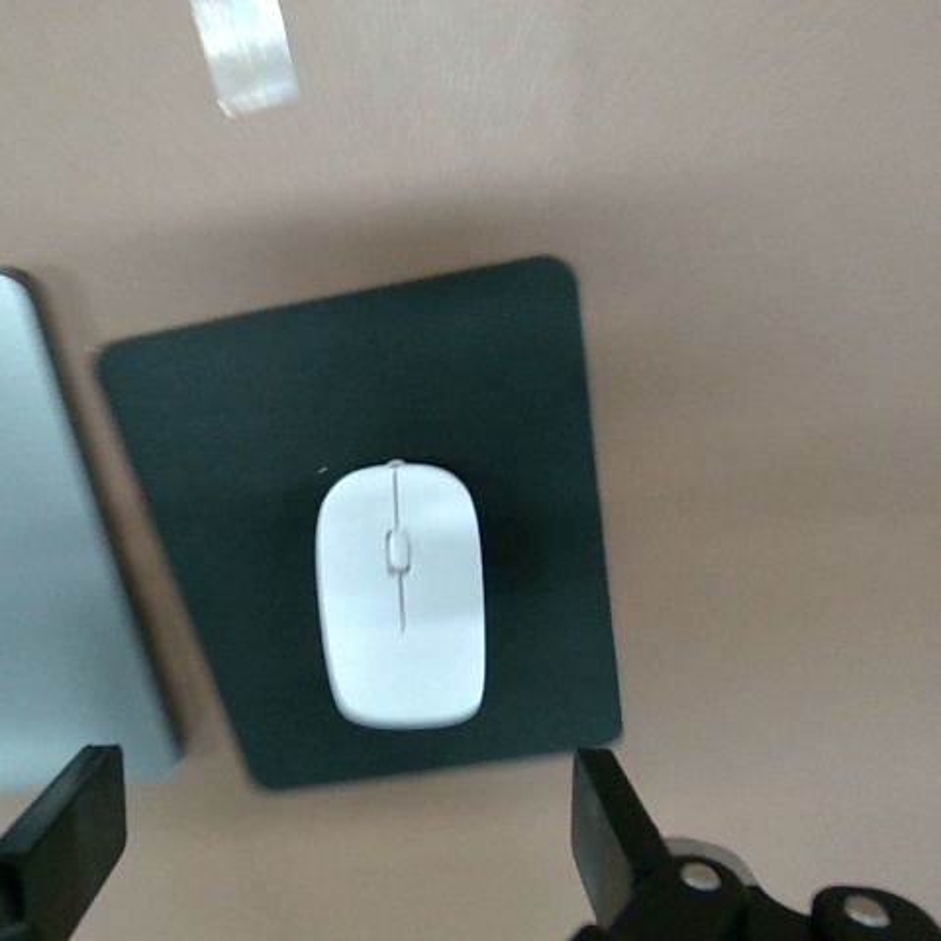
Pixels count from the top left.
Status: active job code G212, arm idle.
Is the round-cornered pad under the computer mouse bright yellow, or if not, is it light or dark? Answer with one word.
Dark
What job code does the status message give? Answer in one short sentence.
The active job code is G212.
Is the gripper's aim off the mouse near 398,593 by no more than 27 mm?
Yep.
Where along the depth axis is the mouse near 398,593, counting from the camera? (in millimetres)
272 mm.
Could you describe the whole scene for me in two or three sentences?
A white computer mouse rests on a dark mouse pad on a beige-brown surface. Part of a flat silvery-grey object with a rounded corner shows at the left, and a shiny strip lies near the top. Two black gripper jaws reach in from the bottom corners.
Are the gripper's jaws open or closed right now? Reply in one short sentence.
The gripper is open, with its two jaws spread apart.
